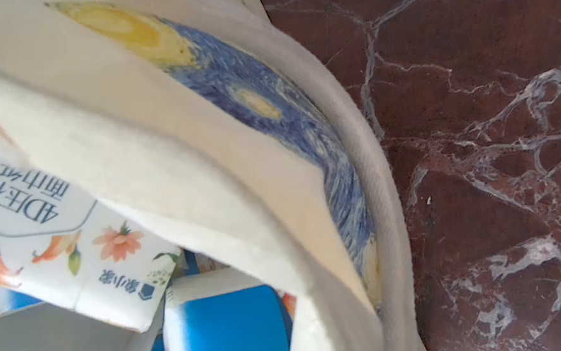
pixel x=14, y=255 depth estimate (millimeters): 186
pixel x=453, y=39 depth estimate (millimeters): 293
deeper object, pixel x=302, y=2 vs pixel x=509, y=33: pixel x=302, y=2
viewer distance to pixel x=535, y=299 (millimeters): 294
